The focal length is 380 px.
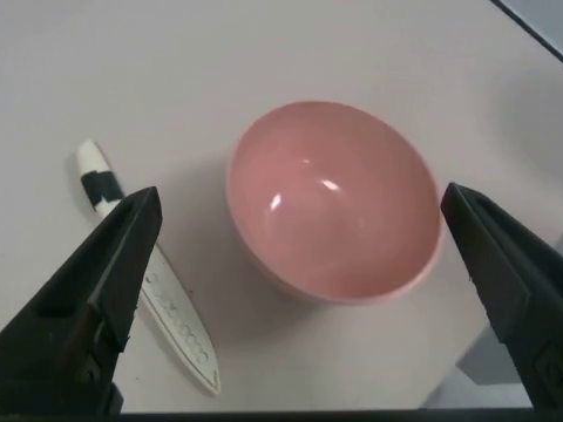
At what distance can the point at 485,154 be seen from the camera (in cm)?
41.5

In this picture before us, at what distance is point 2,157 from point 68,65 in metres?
0.11

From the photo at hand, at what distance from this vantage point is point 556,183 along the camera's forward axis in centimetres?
40.4

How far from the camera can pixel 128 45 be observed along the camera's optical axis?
0.36 meters

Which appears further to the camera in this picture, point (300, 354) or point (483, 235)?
point (300, 354)

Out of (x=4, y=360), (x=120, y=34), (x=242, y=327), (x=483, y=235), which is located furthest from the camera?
(x=120, y=34)

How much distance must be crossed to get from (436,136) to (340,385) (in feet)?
0.92

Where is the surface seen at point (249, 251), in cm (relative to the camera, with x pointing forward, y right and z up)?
(21.8, -1.9, -2.3)

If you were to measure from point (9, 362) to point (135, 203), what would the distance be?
0.05 meters

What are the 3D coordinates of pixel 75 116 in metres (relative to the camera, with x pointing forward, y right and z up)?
(0.306, -0.168, 0.076)

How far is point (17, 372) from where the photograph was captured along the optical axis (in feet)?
0.21

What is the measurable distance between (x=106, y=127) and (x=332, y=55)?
260 mm

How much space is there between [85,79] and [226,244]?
0.19 m

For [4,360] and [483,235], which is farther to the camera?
[483,235]

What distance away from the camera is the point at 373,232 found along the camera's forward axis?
0.963 ft

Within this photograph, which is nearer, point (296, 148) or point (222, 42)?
point (296, 148)

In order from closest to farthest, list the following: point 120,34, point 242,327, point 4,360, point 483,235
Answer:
point 4,360
point 483,235
point 242,327
point 120,34

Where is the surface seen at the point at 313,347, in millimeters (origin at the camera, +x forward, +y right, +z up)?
(268, 22, -97)

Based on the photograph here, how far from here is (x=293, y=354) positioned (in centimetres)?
26.3

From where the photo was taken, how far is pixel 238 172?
249 millimetres

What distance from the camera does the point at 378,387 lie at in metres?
0.27

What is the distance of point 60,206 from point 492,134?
434 millimetres

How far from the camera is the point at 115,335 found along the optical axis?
3.39 inches
